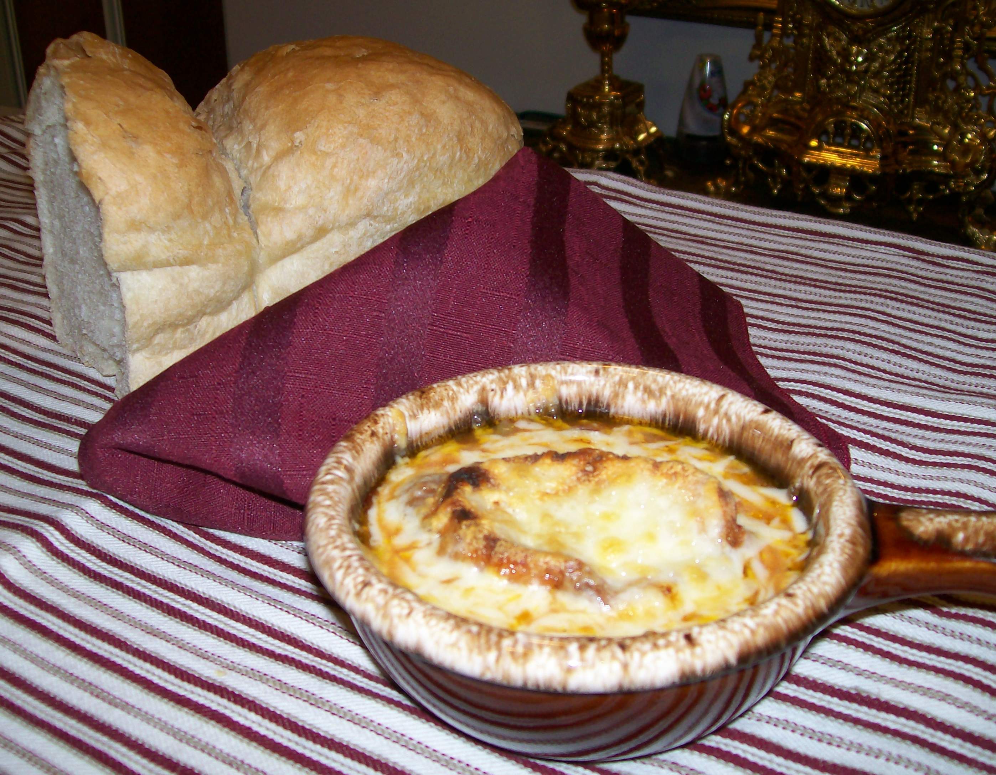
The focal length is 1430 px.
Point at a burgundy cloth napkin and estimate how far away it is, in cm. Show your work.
Pixel: (414, 341)
Endpoints: (80, 460), (683, 263)
Apparent span = √((683 - 80)² + (460 - 263)²) = 634 px
Actual span ≈ 19.9 cm
Depth = focal length · actual span / apparent span = 1430 · 19.9 / 634 = 44.9 cm
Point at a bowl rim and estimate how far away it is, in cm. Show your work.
Pixel: (552, 649)
Endpoints: (305, 517), (867, 553)
Apparent span = √((867 - 305)² + (553 - 517)²) = 563 px
Actual span ≈ 12.7 cm
Depth = focal length · actual span / apparent span = 1430 · 12.7 / 563 = 32.3 cm
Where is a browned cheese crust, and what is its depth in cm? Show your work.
Pixel: (554, 478)
Endpoints: (425, 520), (730, 496)
Apparent span = √((730 - 425)² + (520 - 496)²) = 306 px
Actual span ≈ 7.5 cm
Depth = focal length · actual span / apparent span = 1430 · 7.5 / 306 = 35.0 cm
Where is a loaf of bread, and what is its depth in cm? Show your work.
Pixel: (234, 180)
Endpoints: (43, 240), (501, 101)
Apparent span = √((501 - 43)² + (240 - 101)²) = 479 px
Actual span ≈ 16.7 cm
Depth = focal length · actual span / apparent span = 1430 · 16.7 / 479 = 49.9 cm
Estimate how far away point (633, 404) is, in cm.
39.4
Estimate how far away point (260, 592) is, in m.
0.410
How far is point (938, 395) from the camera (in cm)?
50.1
